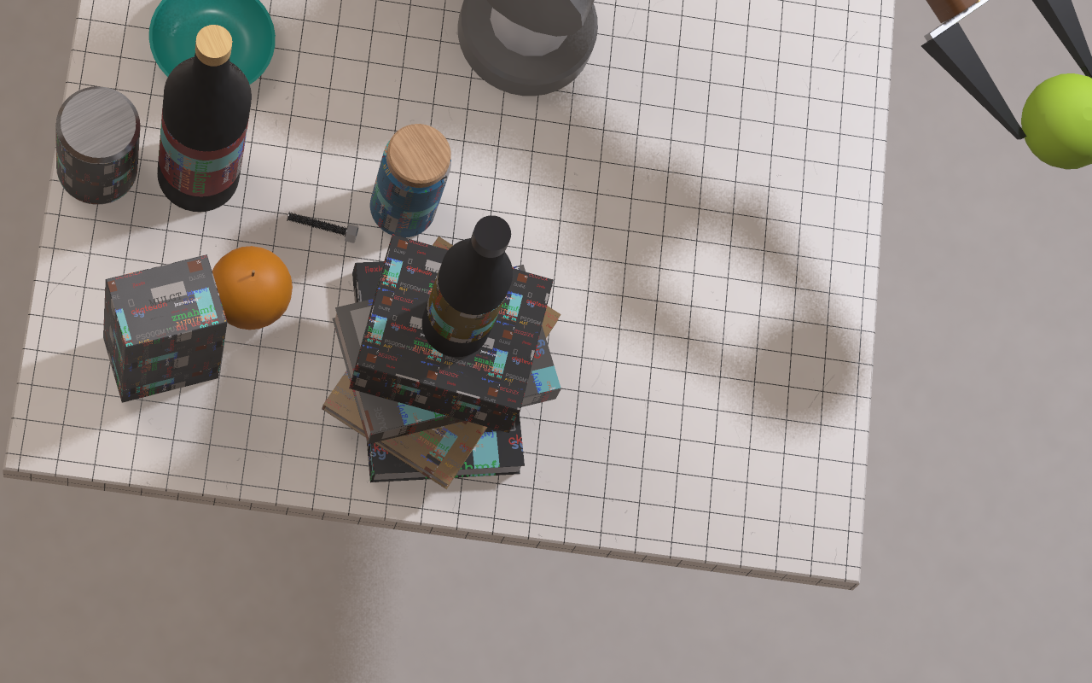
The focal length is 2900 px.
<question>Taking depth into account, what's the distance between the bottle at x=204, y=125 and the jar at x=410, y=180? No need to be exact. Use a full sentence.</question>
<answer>The distance of the bottle at x=204, y=125 from the jar at x=410, y=180 is about 0.2 m.</answer>
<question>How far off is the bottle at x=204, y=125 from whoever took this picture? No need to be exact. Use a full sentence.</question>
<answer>The bottle at x=204, y=125 sits 2.5 m from the camera.</answer>
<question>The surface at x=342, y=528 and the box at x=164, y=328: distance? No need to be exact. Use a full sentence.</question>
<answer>Measured in 3D, the distance from the surface at x=342, y=528 to the box at x=164, y=328 is 1.1 m.</answer>
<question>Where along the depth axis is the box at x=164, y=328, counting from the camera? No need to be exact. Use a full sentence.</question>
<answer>The box at x=164, y=328 is at a depth of 2.5 m.</answer>
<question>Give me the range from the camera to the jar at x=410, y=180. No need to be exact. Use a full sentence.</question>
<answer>The camera sees the jar at x=410, y=180 at a depth of 2.6 m.</answer>
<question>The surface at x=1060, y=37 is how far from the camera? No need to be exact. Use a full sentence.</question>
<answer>Relative to the camera, the surface at x=1060, y=37 sits at a depth of 2.5 m.</answer>
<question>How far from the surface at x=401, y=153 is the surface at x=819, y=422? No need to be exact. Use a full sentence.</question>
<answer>The 3D distance between the surface at x=819, y=422 and the surface at x=401, y=153 comes to 0.5 m.</answer>
